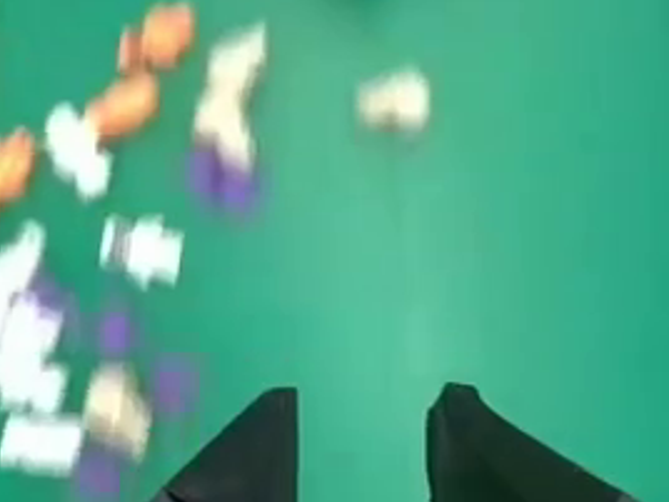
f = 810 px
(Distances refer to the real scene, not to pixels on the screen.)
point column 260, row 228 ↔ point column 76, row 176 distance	9 cm
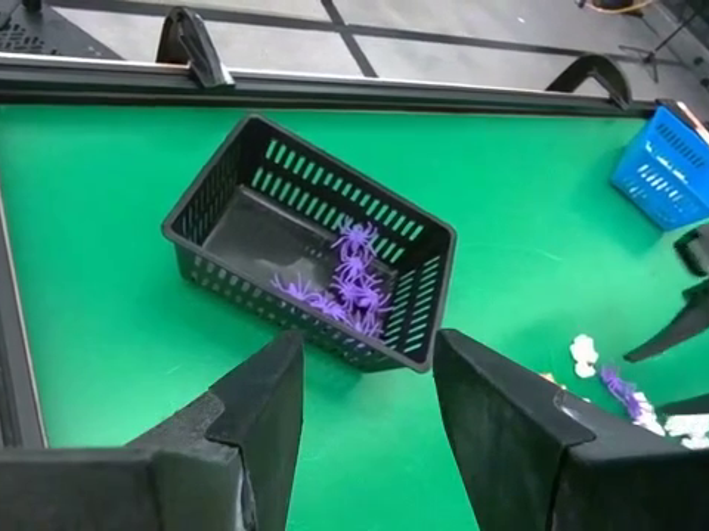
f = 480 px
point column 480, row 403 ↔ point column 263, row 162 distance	25 cm
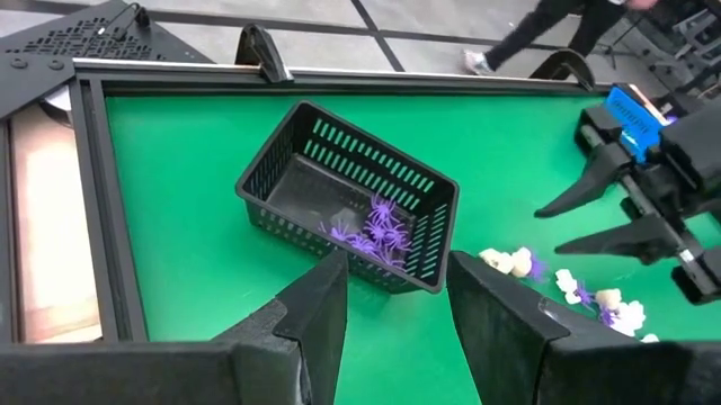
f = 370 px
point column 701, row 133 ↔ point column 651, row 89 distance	402 cm
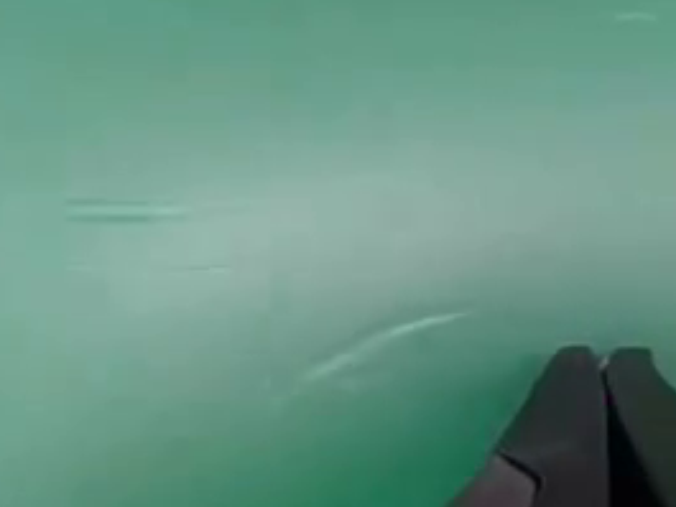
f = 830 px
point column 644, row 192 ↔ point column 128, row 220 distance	7 cm
